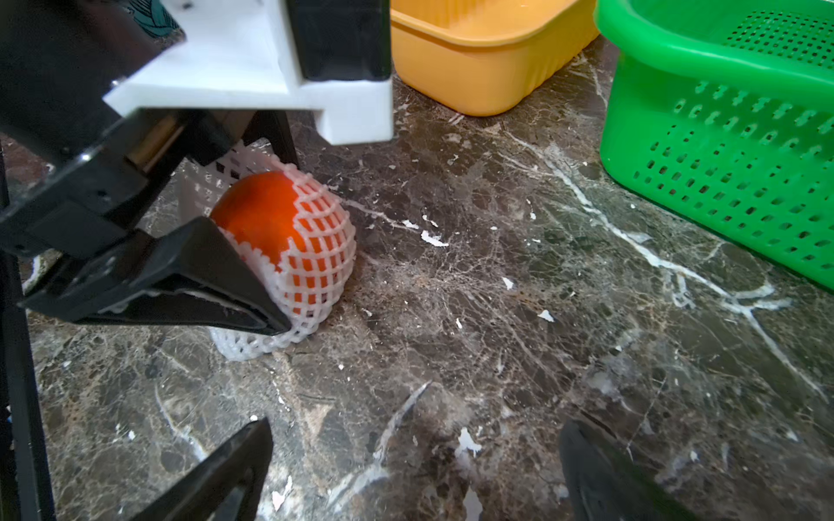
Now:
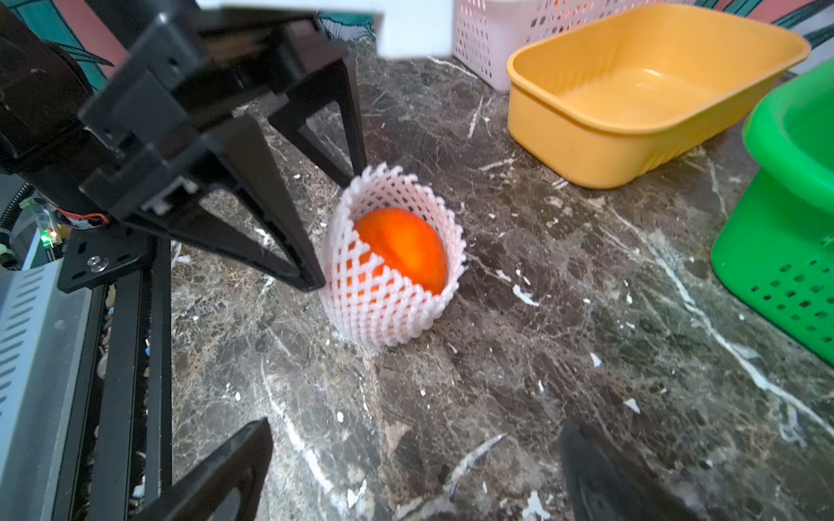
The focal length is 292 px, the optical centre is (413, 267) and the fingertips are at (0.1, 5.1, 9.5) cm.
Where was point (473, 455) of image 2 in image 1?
[400, 412]
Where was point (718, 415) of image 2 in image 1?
[622, 302]
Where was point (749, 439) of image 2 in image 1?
[649, 316]
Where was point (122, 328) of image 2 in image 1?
out of view
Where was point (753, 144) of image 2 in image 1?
[605, 24]
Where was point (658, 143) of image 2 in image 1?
[536, 52]
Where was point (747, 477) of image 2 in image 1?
[650, 350]
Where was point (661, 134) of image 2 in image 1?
[534, 40]
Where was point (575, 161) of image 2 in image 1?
[463, 90]
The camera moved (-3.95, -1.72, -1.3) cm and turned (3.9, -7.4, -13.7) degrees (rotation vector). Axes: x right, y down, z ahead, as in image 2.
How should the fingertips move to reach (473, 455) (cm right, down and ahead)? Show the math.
In image 1: (400, 412)
Lens distortion: small
With the camera's turn undone = (400, 412) rotated by (-3.9, 7.4, 13.7) degrees = (400, 434)
Shift in x = 400 - 473 = -73 px
Pixels from centre = 400 - 413 = -13 px
Depth = (focal length · move right - pixels from centre · move ahead) / shift = (292 · (-3.95) - (-13) · (-1.3)) / (-73) = (-1153.4 - 16.9) / (-73) = -1170.3 / (-73) = 16.0 cm
Right of the camera ≈ 3.3 cm
Down from the camera ≈ 9.6 cm
Offset = (right, down, depth) - fingertips = (3.3, 9.6, 16.0) - (0.1, 5.1, 9.5) = (3.2, 4.5, 6.5) cm
Is that point where the fingertips would close? no
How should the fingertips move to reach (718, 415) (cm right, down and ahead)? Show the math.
In image 1: (622, 302)
Lens distortion: small
With the camera's turn undone = (622, 302) rotated by (-3.9, 7.4, 13.7) degrees = (670, 387)
Shift in x = 670 - 718 = -48 px
Pixels from centre = 670 - 413 = 257 px
Depth = (focal length · move right - pixels from centre · move ahead) / shift = (292 · (-3.95) - 257 · (-1.3)) / (-48) = (-1153.4 - (-334.1)) / (-48) = -819.3 / (-48) = 17.1 cm
Right of the camera ≈ 18.0 cm
Down from the camera ≈ 8.0 cm
Offset = (right, down, depth) - fingertips = (18.0, 8.0, 17.1) - (0.1, 5.1, 9.5) = (17.9, 2.9, 7.6) cm
Is that point where the fingertips would close? no
